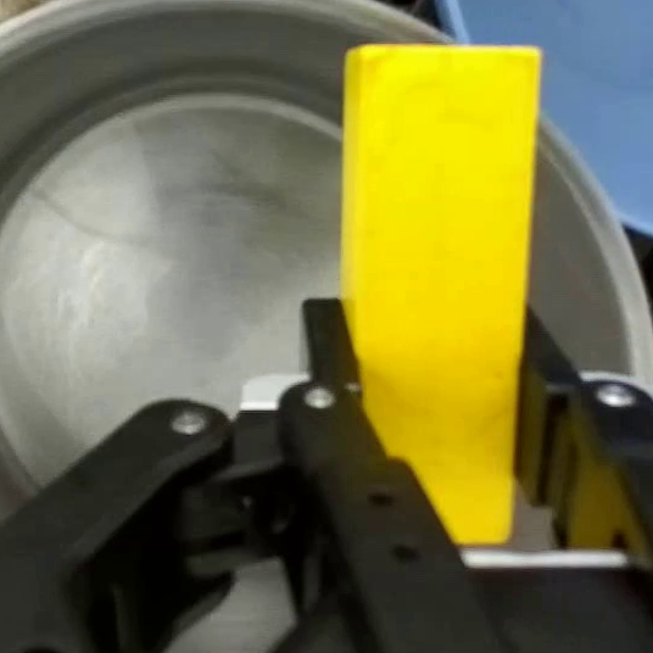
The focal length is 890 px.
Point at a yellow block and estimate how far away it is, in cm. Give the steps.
Location: (441, 100)
Opposite edges: (341, 291), (525, 296)
Size in pixels = √((525 - 341)² + (296 - 291)²) = 184 px
Real size ≈ 3.1 cm
Depth = focal length × real size / size in pixels = 890 × 3.1 / 184 = 15.0 cm
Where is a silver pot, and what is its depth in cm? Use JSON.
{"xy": [62, 255], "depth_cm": 27.5}
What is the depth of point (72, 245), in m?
0.275
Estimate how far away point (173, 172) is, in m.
0.273
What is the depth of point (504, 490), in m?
0.154
